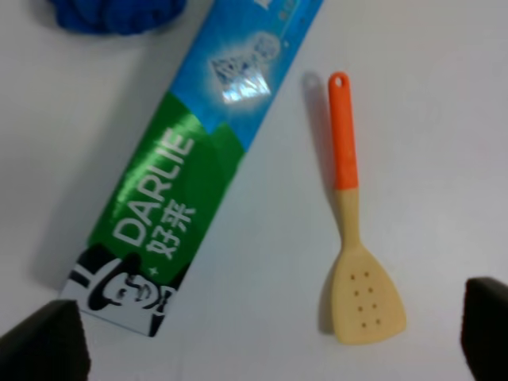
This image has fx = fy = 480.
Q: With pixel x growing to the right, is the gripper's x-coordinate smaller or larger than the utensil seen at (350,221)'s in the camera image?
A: Smaller.
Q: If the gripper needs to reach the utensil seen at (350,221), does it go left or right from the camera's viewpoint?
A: Right.
